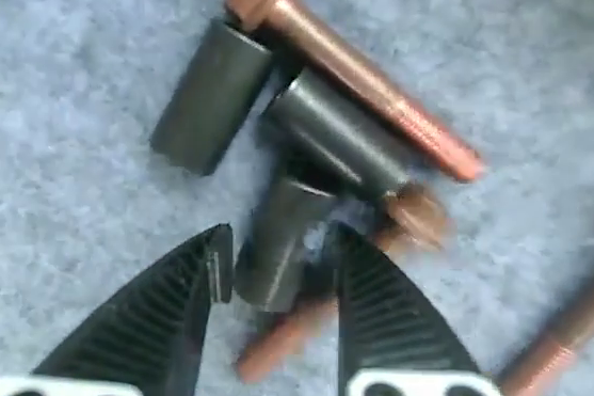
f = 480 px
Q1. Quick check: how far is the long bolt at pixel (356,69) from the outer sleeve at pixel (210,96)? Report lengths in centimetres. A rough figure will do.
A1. That's roughly 3 cm.

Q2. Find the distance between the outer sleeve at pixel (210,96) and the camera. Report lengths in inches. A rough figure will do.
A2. It's about 4 in away.

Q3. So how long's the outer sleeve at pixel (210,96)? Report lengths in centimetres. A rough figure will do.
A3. About 3 cm, I think.

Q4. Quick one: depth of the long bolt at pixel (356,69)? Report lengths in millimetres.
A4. Approximately 111 mm.

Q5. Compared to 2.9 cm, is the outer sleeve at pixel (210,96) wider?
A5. No

